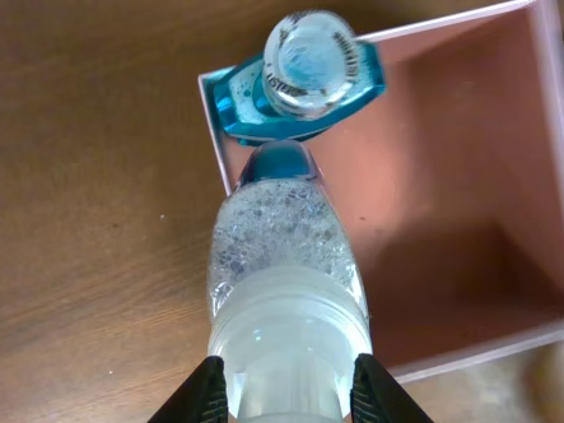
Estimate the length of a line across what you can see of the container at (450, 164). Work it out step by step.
Real span ≈ 19.2 cm
Edge pixels: (419, 23), (496, 356)
Span in pixels = sqrt((496 - 419)^2 + (356 - 23)^2) = 342 px
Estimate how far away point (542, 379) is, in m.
0.348
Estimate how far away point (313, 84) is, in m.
0.137
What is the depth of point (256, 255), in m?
0.133
